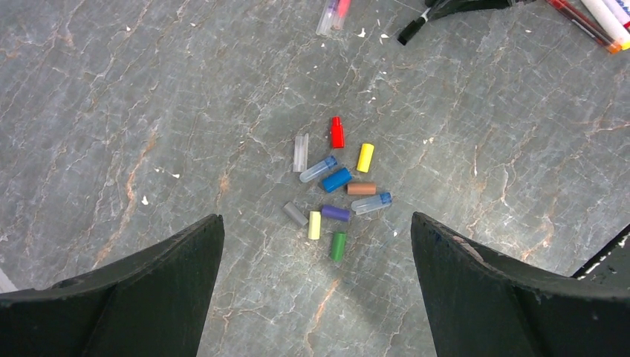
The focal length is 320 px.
how far do the fingers have to go forward to get to the pen seen at 582,20
Roughly is fine. It's 27cm.
Test item: indicate whether the pen seen at 582,20 is located left or right of the gripper. I'd say right.
